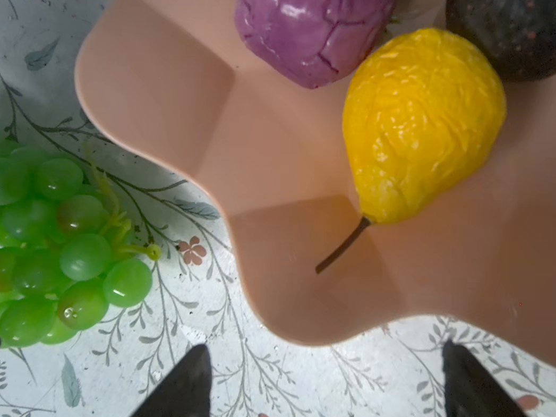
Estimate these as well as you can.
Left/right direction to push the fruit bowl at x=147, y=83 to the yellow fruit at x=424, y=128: right.
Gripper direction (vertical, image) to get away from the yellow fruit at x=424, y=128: down.
